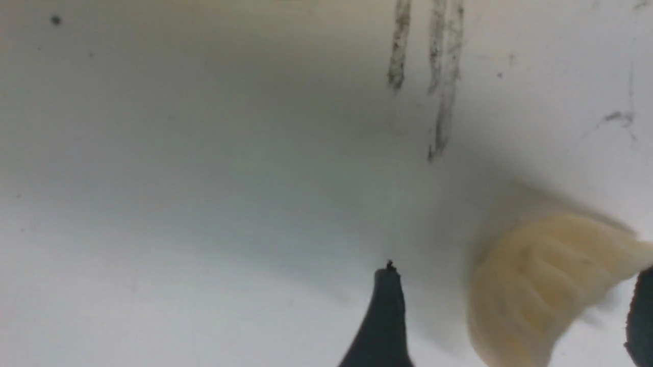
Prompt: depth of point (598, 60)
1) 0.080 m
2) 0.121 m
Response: 2)

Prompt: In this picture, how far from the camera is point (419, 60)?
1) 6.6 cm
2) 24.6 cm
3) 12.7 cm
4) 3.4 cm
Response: 3)

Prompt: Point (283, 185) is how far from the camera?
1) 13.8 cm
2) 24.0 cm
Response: 1)

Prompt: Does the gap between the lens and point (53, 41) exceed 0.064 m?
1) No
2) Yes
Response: 2)

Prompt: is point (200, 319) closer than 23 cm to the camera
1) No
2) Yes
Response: 2)

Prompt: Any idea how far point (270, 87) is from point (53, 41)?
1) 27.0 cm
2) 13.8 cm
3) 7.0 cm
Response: 3)

